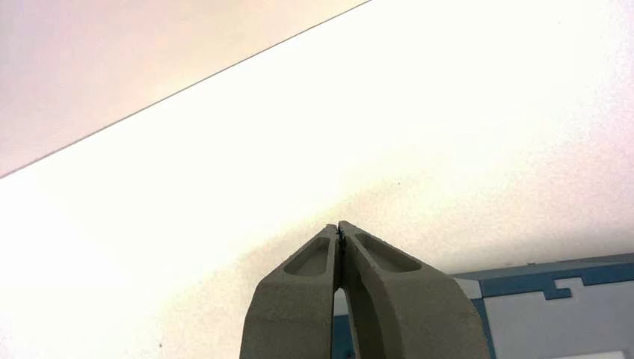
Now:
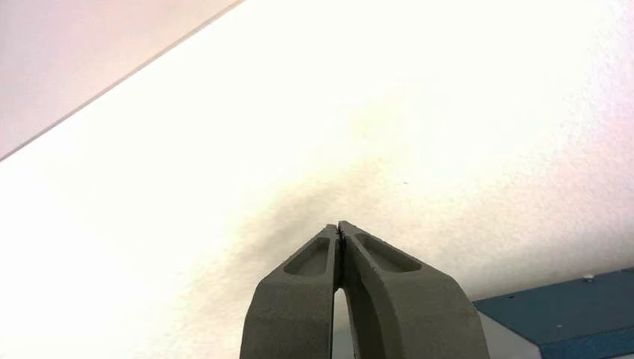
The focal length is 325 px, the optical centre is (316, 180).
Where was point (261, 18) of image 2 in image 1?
[301, 53]
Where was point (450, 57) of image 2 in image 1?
[440, 96]
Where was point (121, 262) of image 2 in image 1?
[172, 223]
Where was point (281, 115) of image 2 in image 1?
[309, 125]
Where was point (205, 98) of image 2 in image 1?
[253, 107]
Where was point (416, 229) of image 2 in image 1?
[404, 219]
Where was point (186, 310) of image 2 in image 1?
[219, 265]
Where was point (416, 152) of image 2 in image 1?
[409, 163]
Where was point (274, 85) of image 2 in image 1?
[306, 103]
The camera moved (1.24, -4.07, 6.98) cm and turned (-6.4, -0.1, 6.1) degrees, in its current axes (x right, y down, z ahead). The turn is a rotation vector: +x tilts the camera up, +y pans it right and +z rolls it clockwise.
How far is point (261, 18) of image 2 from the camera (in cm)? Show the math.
Match in image 1: (301, 53)
Lens distortion: small
Corrected for the turn = (301, 53) rotated by (6.4, 0.1, -6.1) degrees = (285, 12)
Parallax in x = 285 - 261 = 24 px
Pixels from centre = 285 - 316 = -31 px
Depth = (focal length × move right - pixels from centre × move ahead) / parallax = (325 × 1.24 - (-31) × 6.98) / 24 = (403 - (-216.38)) / 24 = 619.38 / 24 = 25.8 cm
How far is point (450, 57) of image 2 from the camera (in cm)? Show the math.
Match in image 1: (440, 96)
Lens distortion: small
Corrected for the turn = (440, 96) rotated by (6.4, 0.1, -6.1) degrees = (433, 42)
Parallax in x = 433 - 450 = -17 px
Pixels from centre = 433 - 316 = 117 px
Depth = (focal length × move right - pixels from centre × move ahead) / parallax = (325 × 1.24 - 117 × 6.98) / (-17) = (403 - 816.66) / (-17) = -413.66 / (-17) = 24.3 cm
